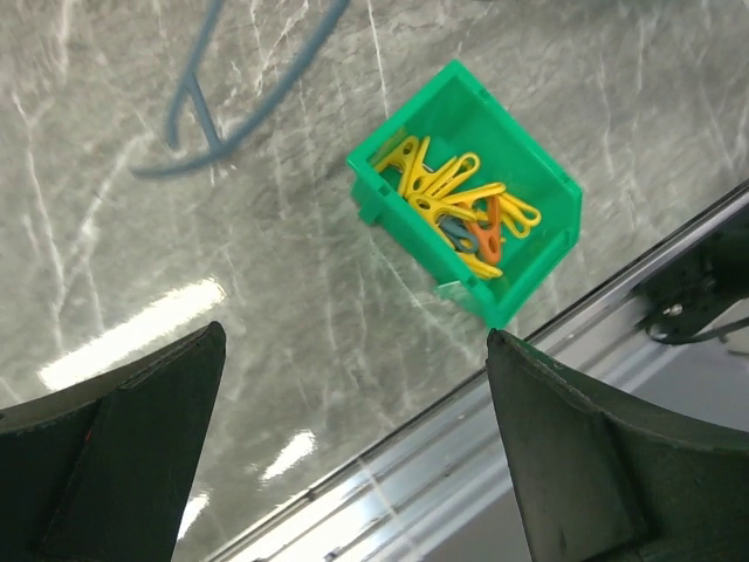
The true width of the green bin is 12.9 cm.
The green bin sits 38.9 cm from the camera.
